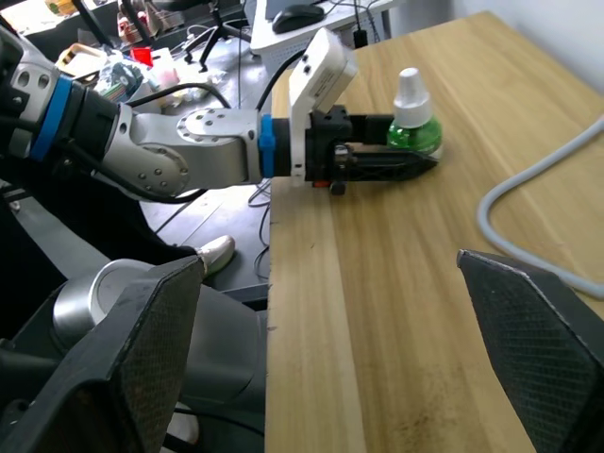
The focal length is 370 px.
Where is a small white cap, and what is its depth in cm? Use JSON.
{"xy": [411, 101], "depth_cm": 29.5}
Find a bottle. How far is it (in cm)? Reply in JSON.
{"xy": [416, 131], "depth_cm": 30.4}
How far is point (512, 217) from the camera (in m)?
0.264
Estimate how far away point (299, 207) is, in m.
0.335
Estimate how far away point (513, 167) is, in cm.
29.6
